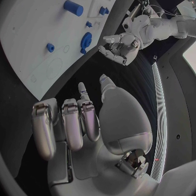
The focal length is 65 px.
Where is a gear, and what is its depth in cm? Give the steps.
Pixel: (86, 40)
Opposite edges: (80, 52), (90, 33)
Size in pixels = √((90 - 80)² + (52 - 33)²) = 21 px
True size ≈ 7.6 cm
Depth = focal length × true size / size in pixels = 65 × 7.6 / 21 = 23.5 cm
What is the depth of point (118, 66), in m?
1.07
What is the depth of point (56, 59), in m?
0.15
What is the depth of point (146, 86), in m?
1.40
